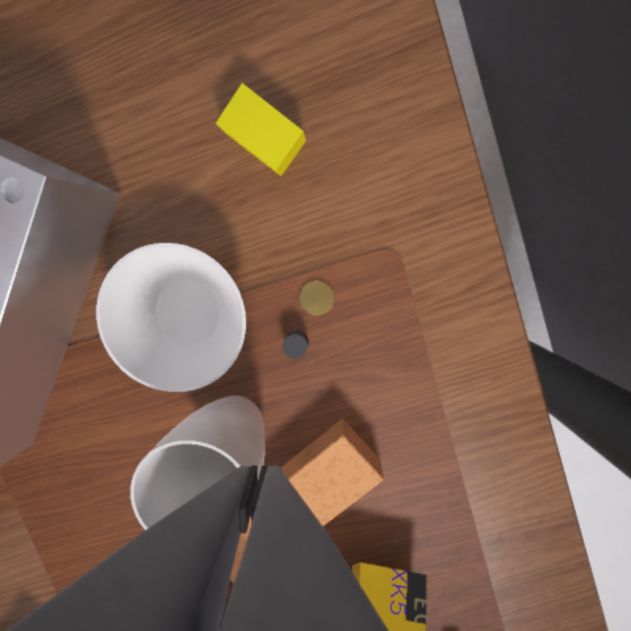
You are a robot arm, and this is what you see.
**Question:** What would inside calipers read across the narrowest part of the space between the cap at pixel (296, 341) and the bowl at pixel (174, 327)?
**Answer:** ~27mm.

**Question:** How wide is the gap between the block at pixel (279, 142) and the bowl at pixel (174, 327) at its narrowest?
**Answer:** ~60mm.

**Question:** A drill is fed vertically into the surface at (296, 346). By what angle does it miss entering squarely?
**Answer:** ~0°.

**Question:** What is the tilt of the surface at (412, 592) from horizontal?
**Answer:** ~45°.

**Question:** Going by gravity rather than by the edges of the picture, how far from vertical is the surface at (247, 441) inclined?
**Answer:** ~3°.

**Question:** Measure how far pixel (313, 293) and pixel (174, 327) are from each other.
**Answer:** ~91mm.

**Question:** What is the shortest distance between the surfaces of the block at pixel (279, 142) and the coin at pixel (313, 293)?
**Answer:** ~66mm.

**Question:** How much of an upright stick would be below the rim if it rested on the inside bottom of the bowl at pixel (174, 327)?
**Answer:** ~27mm.

